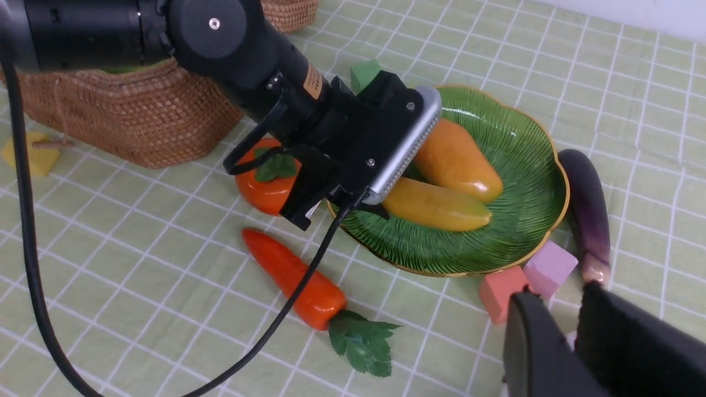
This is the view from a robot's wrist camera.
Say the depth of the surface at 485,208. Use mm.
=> Roughly 492 mm.
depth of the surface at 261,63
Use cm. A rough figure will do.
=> Roughly 31 cm.
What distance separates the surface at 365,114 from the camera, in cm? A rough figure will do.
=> Roughly 35 cm.
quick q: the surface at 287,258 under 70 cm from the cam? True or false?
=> True.
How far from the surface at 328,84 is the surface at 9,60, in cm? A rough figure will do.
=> Roughly 19 cm.
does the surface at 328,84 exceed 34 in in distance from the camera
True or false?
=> False.
